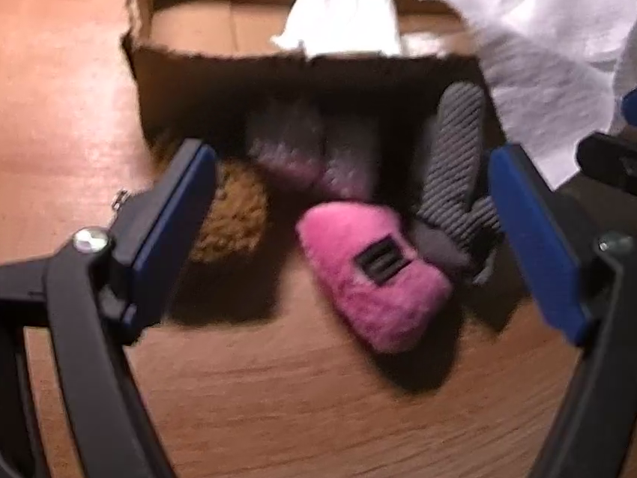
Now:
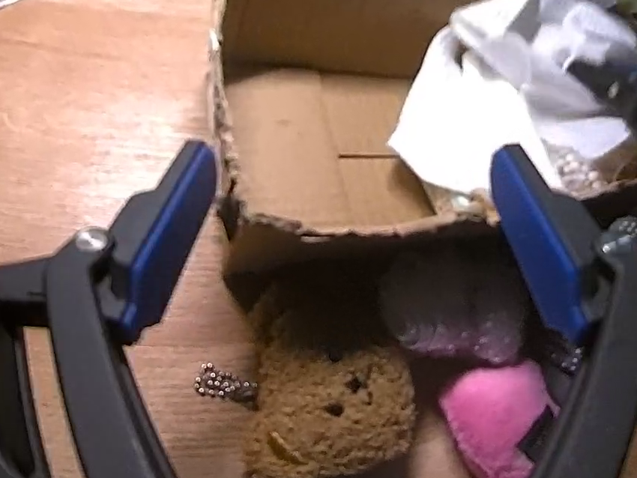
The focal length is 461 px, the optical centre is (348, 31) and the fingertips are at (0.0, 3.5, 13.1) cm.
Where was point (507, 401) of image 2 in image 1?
[348, 221]
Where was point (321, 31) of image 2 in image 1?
out of view
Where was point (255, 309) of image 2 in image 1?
[155, 140]
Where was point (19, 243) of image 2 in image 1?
[3, 117]
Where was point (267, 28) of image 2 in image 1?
out of view
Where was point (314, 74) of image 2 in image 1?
[227, 2]
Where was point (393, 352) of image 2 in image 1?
[248, 166]
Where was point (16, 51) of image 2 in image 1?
[8, 0]
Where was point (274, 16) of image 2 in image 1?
out of view
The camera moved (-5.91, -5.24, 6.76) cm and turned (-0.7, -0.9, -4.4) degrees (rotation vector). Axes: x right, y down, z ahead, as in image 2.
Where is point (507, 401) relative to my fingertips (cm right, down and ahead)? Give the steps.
In image 1: (348, 221)
Lens distortion: too large to triangulate
Depth by eye ≈ 11.6 cm
Right of the camera ≈ 5.6 cm
Down from the camera ≈ 13.1 cm
Offset = (right, down, depth) − fingertips = (5.6, 13.1, 11.6) − (0.0, 3.5, 13.1) = (5.6, 9.6, -1.5) cm
Between the fingers? no
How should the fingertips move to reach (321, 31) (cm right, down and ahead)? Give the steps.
In image 1: out of view, so can't triangulate
Depth by eye ≈ 23.6 cm
Right of the camera = (x − centre x) × depth / focal length = (321 − 348) × 23.6 / 461 = -1.4 cm
Down from the camera = (y − centre y) × depth / focal length = (31 − 31) × 23.6 / 461 = 0.0 cm
Offset = (right, down, depth) − fingertips = (-1.4, 0.0, 23.6) − (0.0, 3.5, 13.1) = (-1.4, -3.5, 10.5) cm
Between the fingers? no
